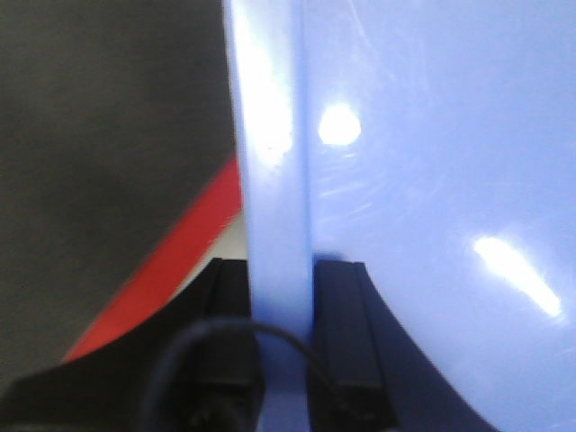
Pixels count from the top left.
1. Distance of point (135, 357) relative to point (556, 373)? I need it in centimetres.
13.9
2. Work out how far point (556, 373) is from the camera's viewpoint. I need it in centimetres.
14.5
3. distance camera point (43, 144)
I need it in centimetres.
31.4
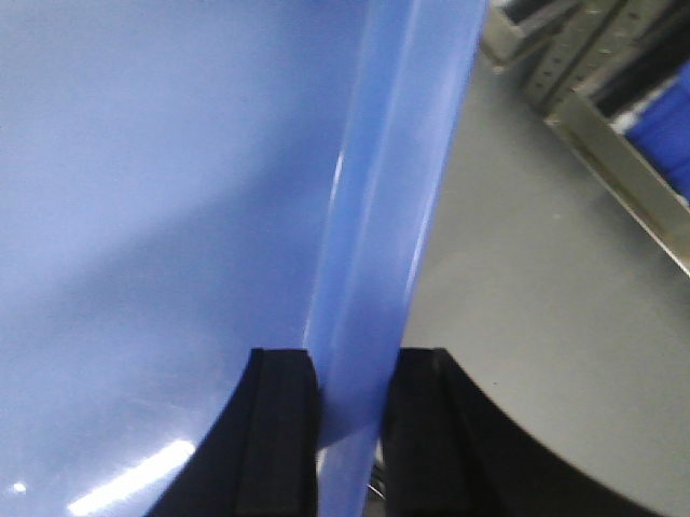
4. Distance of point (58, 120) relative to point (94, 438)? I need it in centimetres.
11.4
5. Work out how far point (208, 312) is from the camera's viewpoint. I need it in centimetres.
19.2
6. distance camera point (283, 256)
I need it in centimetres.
19.2
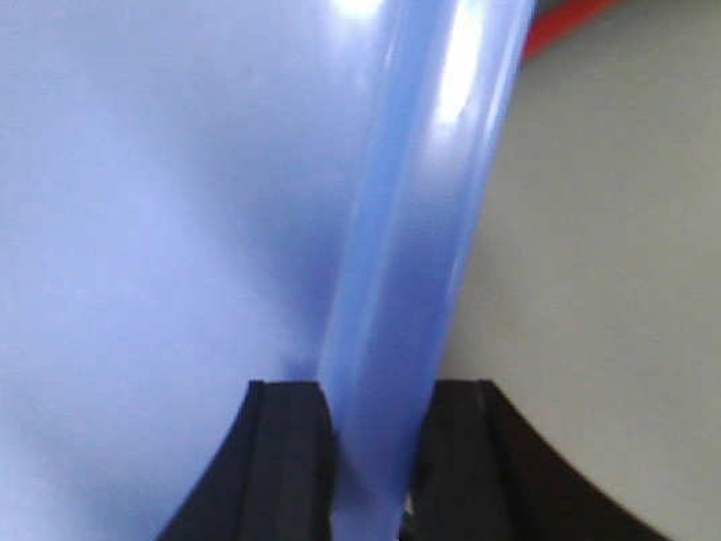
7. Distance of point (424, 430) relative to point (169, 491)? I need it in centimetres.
10.0
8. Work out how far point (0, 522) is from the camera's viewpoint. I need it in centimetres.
18.3
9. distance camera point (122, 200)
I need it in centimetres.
16.4
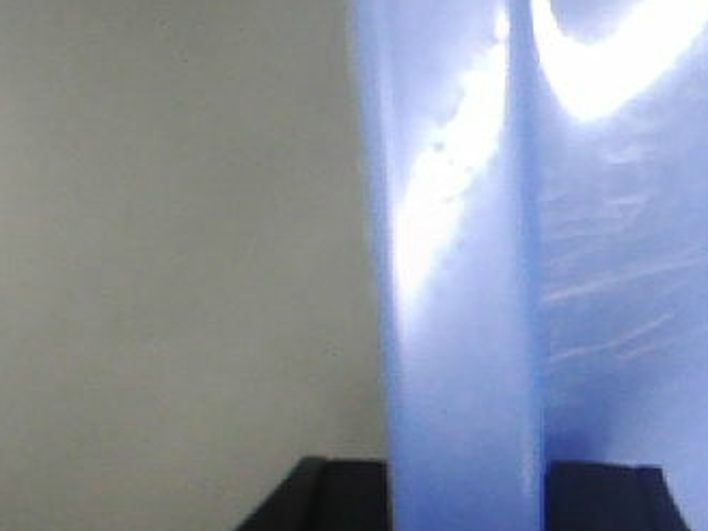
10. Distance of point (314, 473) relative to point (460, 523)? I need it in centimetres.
2.1
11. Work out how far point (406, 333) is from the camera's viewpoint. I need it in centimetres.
8.9
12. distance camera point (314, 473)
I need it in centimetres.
10.6
